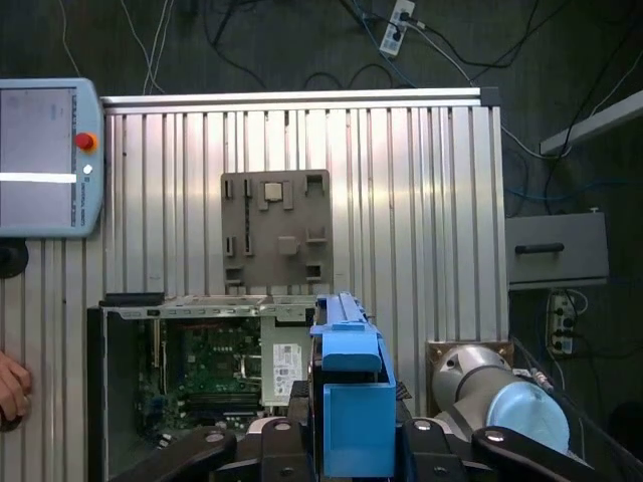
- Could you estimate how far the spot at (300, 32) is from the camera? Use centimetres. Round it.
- around 164 cm
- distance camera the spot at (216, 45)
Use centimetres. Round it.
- around 164 cm
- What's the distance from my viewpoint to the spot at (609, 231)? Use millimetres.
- around 1606 mm
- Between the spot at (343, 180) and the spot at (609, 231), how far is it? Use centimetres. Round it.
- around 141 cm
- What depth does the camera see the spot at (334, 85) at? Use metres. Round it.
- around 1.63 m
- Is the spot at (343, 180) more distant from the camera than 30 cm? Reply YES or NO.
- YES
